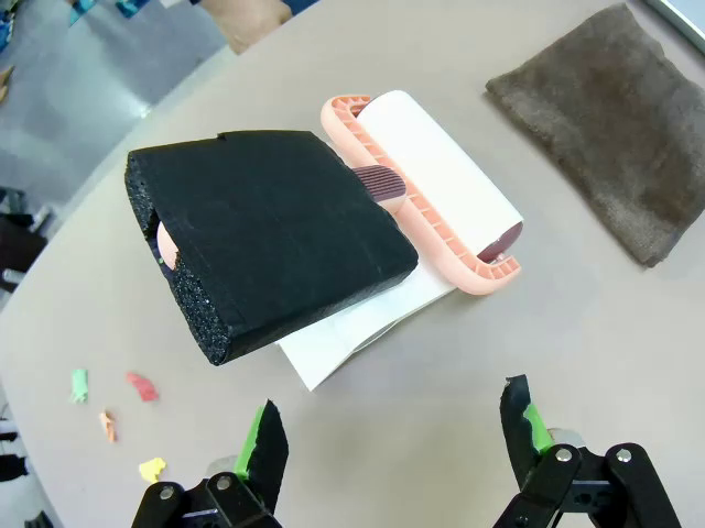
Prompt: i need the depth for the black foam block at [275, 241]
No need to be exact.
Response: 12 cm

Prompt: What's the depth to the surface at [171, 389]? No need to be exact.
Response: 26 cm

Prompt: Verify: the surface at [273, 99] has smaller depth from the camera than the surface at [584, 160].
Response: Nope

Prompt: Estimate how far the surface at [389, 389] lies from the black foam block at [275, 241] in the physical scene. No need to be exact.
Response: 15 cm

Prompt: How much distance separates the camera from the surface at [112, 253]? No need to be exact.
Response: 29 cm

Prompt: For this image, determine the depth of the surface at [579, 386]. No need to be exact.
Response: 21 cm

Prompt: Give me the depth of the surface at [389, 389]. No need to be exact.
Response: 23 cm

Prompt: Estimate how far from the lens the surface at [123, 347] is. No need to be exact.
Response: 27 cm

